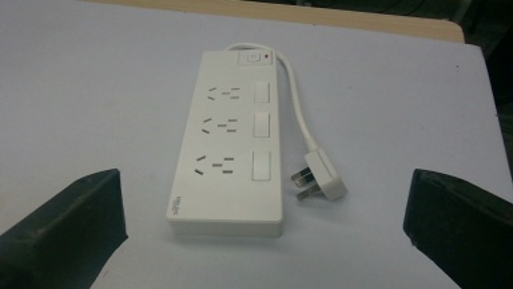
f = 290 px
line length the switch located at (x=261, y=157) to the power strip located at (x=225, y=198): 0.047 m
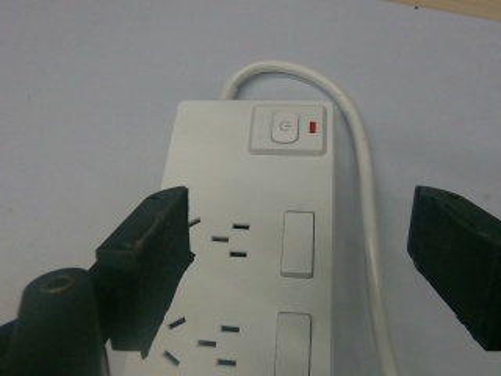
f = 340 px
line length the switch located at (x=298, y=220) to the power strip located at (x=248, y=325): 0.050 m
